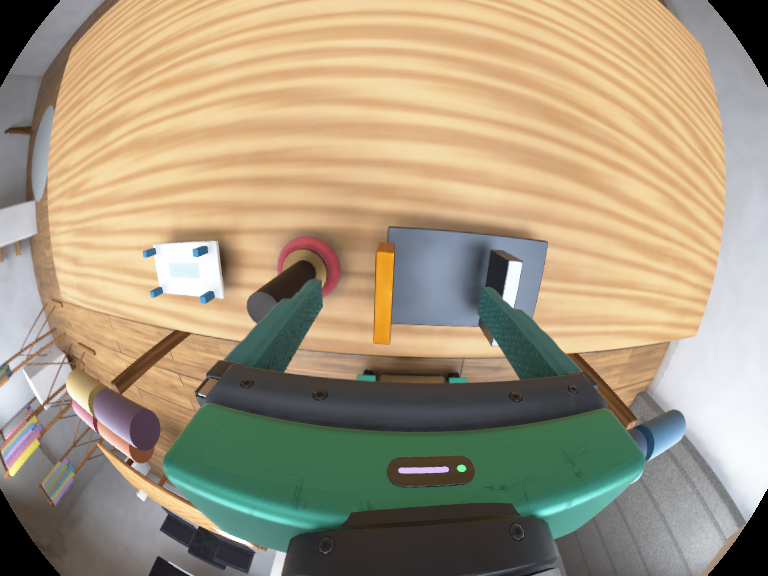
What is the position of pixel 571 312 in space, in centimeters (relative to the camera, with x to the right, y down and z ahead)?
(33.2, 4.3, 37.8)

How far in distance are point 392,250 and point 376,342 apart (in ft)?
0.322

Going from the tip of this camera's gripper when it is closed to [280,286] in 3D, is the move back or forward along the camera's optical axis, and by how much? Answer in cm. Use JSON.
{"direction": "forward", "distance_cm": 3.3}

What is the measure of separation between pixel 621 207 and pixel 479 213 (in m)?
0.292

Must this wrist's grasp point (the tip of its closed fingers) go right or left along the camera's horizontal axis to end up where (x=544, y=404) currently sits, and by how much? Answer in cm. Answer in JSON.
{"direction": "right", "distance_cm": 3.4}

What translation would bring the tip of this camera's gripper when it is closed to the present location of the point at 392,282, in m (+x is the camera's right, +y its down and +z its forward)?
(-0.006, -0.013, 0.042)

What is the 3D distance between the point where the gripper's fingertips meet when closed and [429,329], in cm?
20.4

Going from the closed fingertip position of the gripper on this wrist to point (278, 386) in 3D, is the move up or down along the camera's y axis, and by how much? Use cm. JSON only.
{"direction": "down", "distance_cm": 2.2}

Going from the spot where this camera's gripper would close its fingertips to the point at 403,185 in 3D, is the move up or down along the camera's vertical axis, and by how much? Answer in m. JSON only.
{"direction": "up", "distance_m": 0.143}

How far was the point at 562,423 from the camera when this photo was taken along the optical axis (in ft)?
0.177

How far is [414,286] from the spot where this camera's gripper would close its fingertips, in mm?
126

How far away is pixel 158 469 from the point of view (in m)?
2.321

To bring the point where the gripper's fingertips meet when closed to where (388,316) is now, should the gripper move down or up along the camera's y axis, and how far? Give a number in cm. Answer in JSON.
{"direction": "down", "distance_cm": 2.1}

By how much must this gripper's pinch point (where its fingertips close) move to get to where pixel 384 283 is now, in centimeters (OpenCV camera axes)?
(-1.4, -1.2, 4.2)

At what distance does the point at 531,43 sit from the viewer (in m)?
0.232

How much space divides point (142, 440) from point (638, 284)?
121.2cm

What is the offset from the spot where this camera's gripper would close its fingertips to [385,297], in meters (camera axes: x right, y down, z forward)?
(-0.013, 0.002, 0.047)

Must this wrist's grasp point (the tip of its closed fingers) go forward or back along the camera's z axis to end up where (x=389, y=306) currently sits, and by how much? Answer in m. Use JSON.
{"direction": "forward", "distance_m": 0.050}

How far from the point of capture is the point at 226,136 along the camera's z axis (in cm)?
30.3

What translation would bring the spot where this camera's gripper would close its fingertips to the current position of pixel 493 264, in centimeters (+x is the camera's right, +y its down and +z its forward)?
(11.0, -3.4, 7.0)
